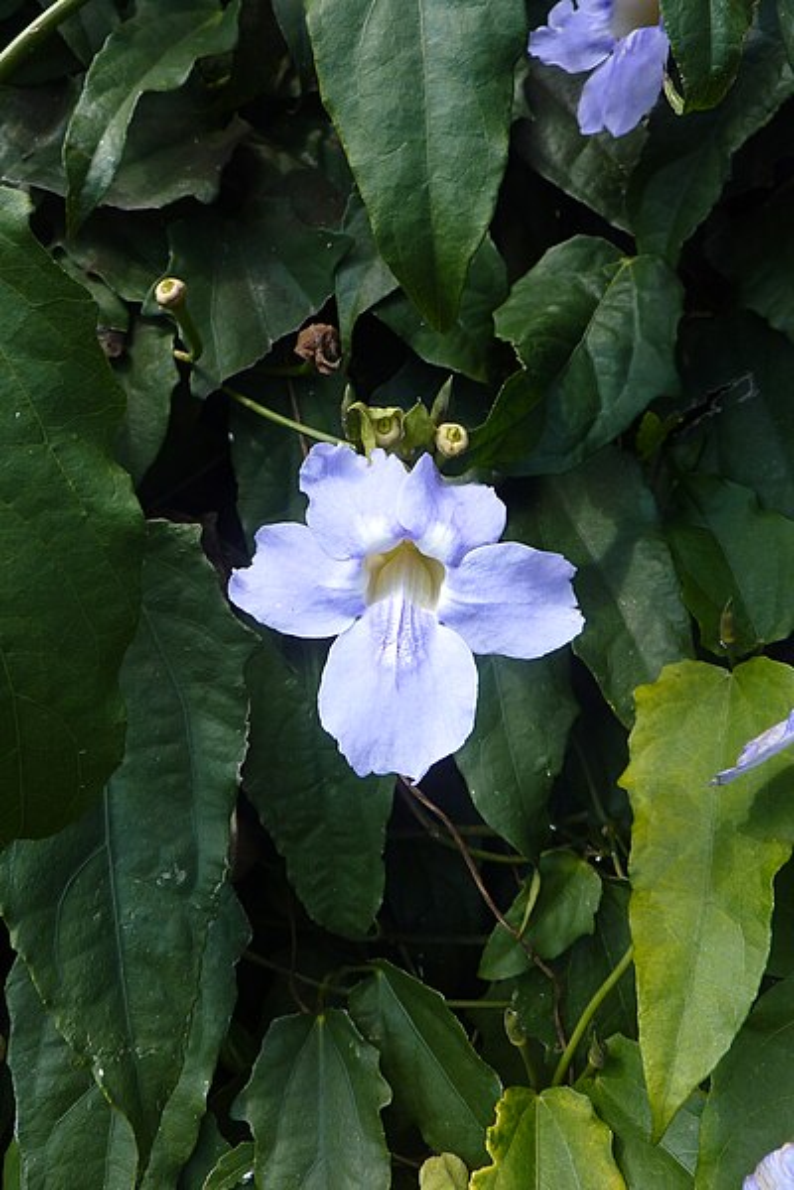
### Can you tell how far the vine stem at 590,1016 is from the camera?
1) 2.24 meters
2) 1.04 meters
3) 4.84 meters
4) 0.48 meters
4) 0.48 meters

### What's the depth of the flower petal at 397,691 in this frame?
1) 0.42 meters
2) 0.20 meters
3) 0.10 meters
1) 0.42 meters

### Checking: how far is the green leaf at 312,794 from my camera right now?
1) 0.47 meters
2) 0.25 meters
1) 0.47 meters

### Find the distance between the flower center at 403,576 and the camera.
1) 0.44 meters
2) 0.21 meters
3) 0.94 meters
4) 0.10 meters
1) 0.44 meters

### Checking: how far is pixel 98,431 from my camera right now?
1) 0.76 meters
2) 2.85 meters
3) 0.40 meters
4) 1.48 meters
3) 0.40 meters

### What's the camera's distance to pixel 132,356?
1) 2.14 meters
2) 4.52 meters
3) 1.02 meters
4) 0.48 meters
4) 0.48 meters

